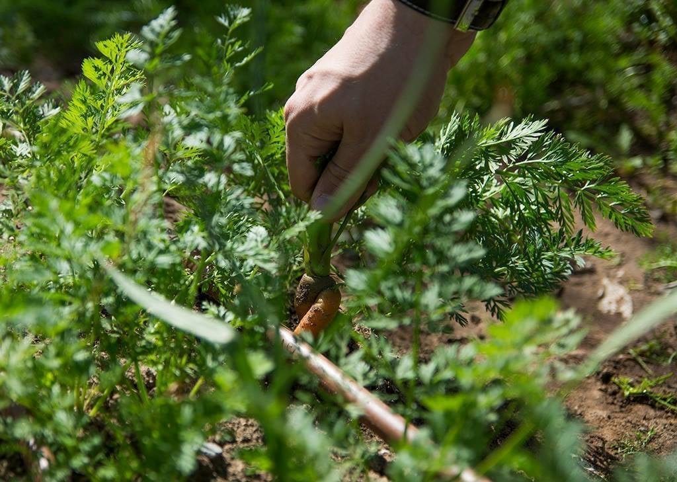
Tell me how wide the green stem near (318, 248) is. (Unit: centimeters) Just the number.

2.1

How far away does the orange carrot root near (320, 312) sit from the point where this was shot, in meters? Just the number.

0.849

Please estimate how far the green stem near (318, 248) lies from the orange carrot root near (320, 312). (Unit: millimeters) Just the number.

52

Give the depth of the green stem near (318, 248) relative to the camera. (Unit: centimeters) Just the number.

86.0

